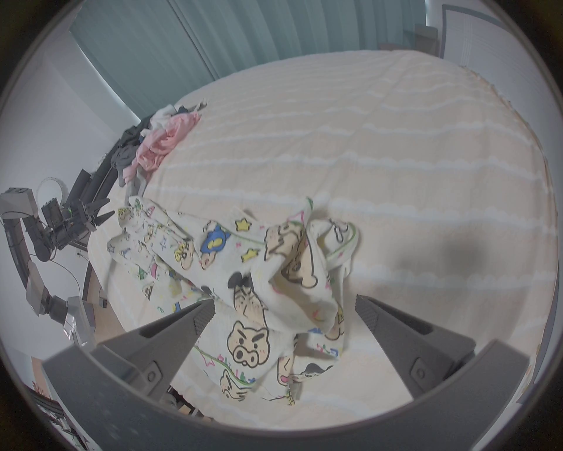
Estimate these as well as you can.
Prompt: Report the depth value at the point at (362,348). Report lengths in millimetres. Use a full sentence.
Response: In this image, the depth of the point at (362,348) is roughly 120 mm.

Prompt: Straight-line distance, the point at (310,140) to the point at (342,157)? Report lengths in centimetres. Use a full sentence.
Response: From the point at (310,140) to the point at (342,157) it is 7.1 cm.

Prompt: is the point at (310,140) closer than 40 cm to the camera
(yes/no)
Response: yes

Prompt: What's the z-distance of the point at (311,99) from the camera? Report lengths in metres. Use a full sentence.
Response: In camera coordinates, the point at (311,99) has a depth of 0.314 m.

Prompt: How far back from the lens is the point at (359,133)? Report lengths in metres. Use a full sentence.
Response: The depth of the point at (359,133) is 0.215 m.

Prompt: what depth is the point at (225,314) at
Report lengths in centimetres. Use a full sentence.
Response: The distance between the lens and the point at (225,314) is 14.4 cm.

